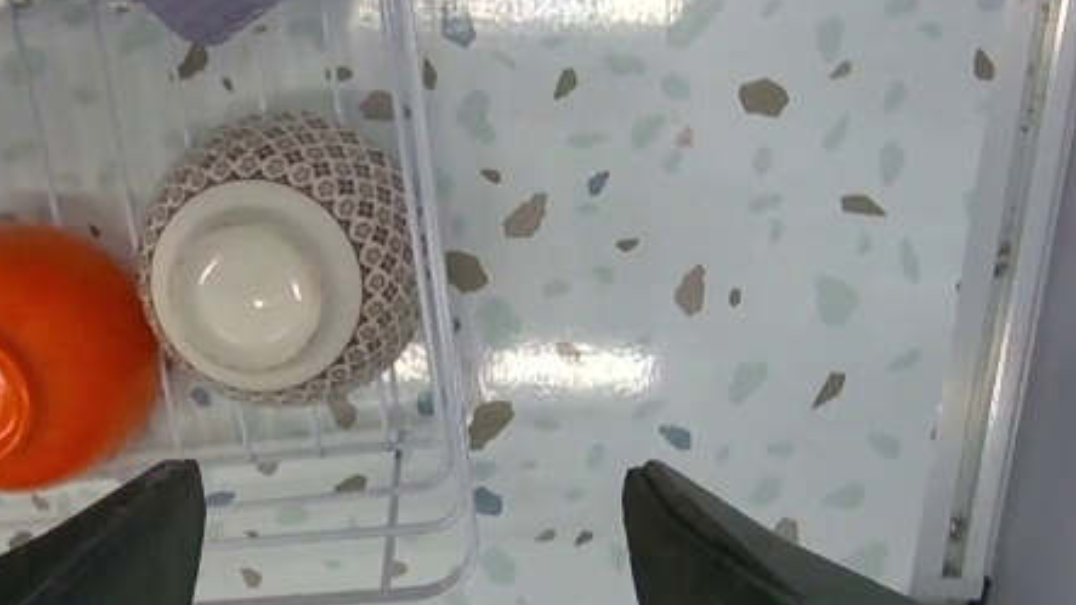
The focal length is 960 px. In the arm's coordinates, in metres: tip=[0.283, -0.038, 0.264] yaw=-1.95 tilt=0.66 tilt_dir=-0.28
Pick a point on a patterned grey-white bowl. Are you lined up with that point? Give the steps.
Patterned grey-white bowl: at (292, 149)
Spot straight below the gripper: (462, 267)
Error right in the picture: about -0.058 m
Error up in the picture: about 0.048 m
Picture right, in the arm's axes = (cos(yaw), sin(yaw)) = (cos(-1.95), sin(-1.95)) = (-0.370, -0.929)
Picture up, in the arm's axes = (-sin(yaw), cos(yaw)) = (0.929, -0.370)
Move = error right * picture right + error up * picture up = -0.058 * (-0.370, -0.929) + 0.048 * (0.929, -0.370) = (0.066, 0.036) m
Goal = tip + move = (0.283, -0.038) + (0.066, 0.036) = (0.349, -0.002) m
Distance to move = sqrt(0.066^2 + 0.036^2) = 0.075 m
Lined up (within 0.02 m)? 0.075 >= 0.02, so no
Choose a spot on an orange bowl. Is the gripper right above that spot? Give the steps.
Orange bowl: at (18, 360)
Spot straight below the gripper: (462, 267)
Error right in the picture: about -0.154 m
Error up in the picture: about -0.025 m
Picture right, in the arm's axes = (cos(yaw), sin(yaw)) = (cos(-1.95), sin(-1.95)) = (-0.370, -0.929)
Picture up, in the arm's axes = (-sin(yaw), cos(yaw)) = (0.929, -0.370)
Move = error right * picture right + error up * picture up = -0.154 * (-0.370, -0.929) + (-0.025) * (0.929, -0.370) = (0.034, 0.152) m
Goal = tip + move = (0.283, -0.038) + (0.034, 0.152) = (0.317, 0.114) m
Distance to move = sqrt(0.034^2 + 0.152^2) = 0.156 m
Lined up (within 0.02 m)? 0.156 >= 0.02, so no
